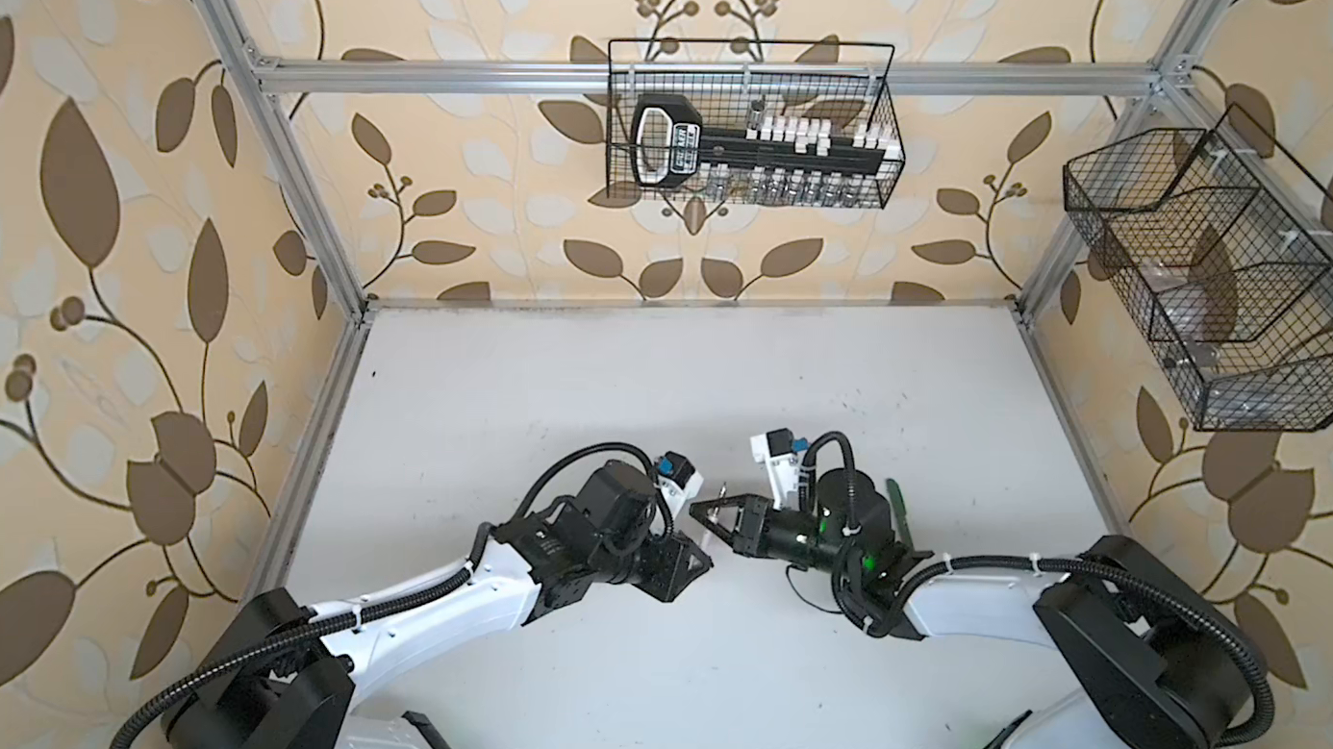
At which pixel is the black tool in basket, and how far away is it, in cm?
(670, 147), 85.4 cm
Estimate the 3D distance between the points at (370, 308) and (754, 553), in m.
0.86
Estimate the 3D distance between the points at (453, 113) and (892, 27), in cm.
59.4
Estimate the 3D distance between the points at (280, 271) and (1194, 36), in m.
1.26
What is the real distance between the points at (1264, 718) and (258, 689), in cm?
64.0
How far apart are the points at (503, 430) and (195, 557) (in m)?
0.41
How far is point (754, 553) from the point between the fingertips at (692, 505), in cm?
11.0
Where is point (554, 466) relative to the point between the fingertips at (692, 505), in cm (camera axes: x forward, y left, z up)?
-6.2, 15.6, 5.4
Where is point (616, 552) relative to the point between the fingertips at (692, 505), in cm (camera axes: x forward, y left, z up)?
-16.6, 8.4, -1.5
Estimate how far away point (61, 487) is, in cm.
66.2
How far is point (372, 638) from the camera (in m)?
0.47
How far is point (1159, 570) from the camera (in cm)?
49.2
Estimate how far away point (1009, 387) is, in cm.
111.2
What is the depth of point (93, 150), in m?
0.70
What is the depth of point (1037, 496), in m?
0.99
